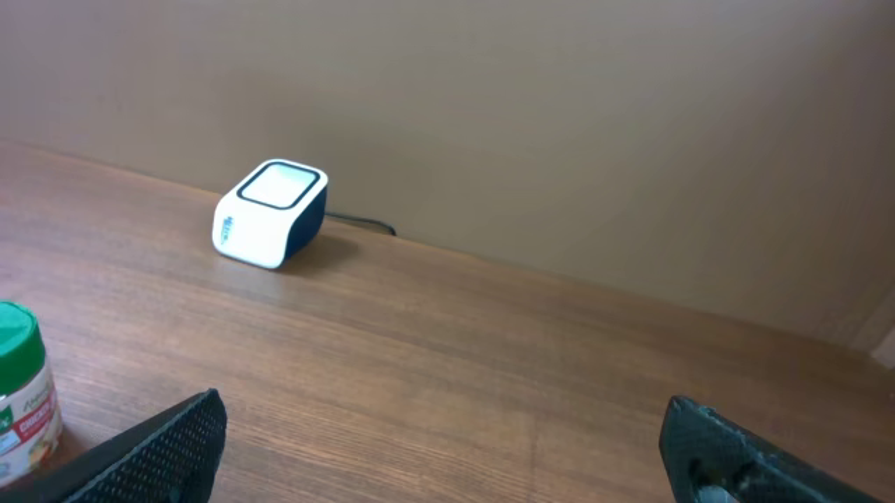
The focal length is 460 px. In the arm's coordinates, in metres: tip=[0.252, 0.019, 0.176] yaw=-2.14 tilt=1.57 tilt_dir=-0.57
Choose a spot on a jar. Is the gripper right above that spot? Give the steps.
Jar: pixel (30, 407)
Where the gripper would land: below the image
Error right in the image ≈ -0.197 m
Error up in the image ≈ 0.110 m
Image right, in the arm's axes = (cos(yaw), sin(yaw)) = (cos(-2.14), sin(-2.14)) = (-0.539, -0.842)
Image up, in the arm's axes = (-sin(yaw), cos(yaw)) = (0.842, -0.539)
Move = error right * image right + error up * image up = -0.197 * (-0.539, -0.842) + 0.110 * (0.842, -0.539) = (0.199, 0.107) m
New position = tip + move = (0.252, 0.019) + (0.199, 0.107) = (0.451, 0.126) m
Distance to move = sqrt(0.199^2 + 0.107^2) = 0.226 m
Lined up (within 0.02 m)? 0.226 >= 0.02, so no
